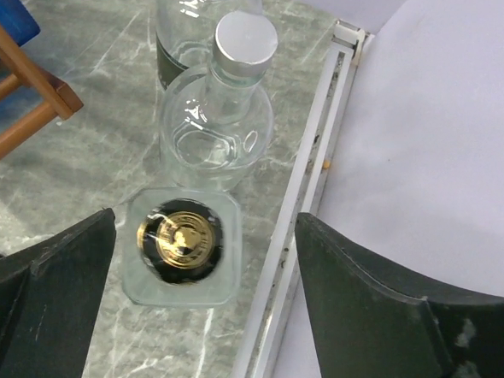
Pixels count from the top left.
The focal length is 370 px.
Let me know the depth of the grey cap located at (244, 38). Reply in plain English.
Answer: Looks like 7.4 in.
Jaw opening for the grey cap located at (244, 38)? Reply in plain English.
Answer: Probably around 1.2 in.
